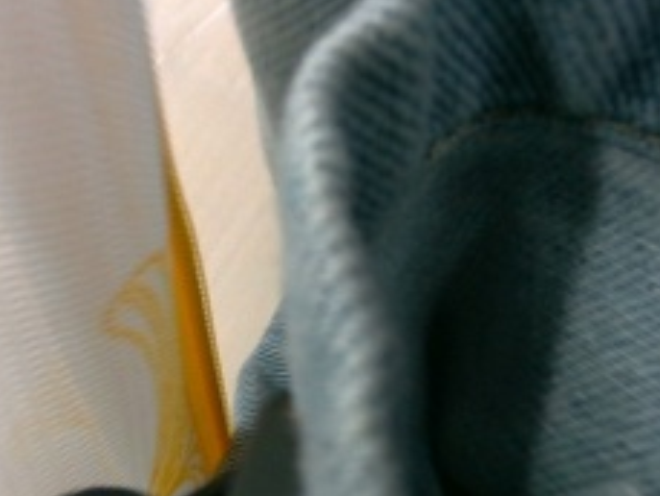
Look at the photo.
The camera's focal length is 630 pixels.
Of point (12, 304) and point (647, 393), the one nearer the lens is point (647, 393).
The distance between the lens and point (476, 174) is 8 centimetres.
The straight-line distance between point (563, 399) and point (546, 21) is 4 centimetres.
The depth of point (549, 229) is 7 centimetres.
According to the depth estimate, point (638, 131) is 7 centimetres from the camera.
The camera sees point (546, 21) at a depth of 7 centimetres.
